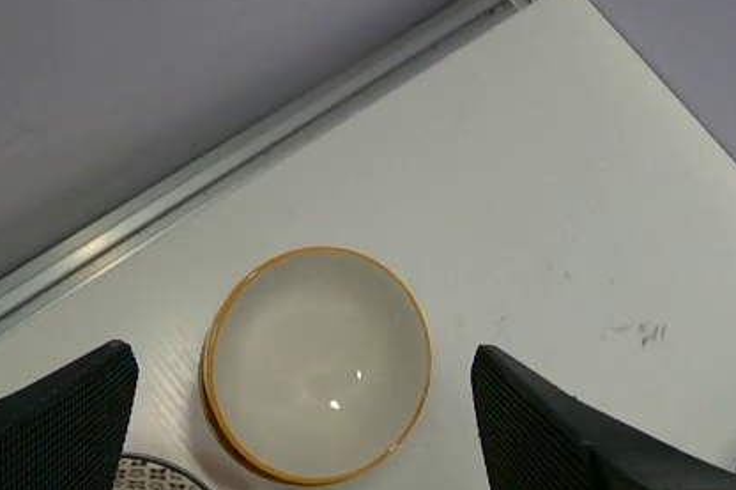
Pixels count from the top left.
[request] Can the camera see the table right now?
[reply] yes
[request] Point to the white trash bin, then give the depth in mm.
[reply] I can't spot any white trash bin.
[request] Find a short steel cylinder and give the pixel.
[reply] I can't find the short steel cylinder in this picture.
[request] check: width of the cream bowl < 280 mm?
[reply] yes
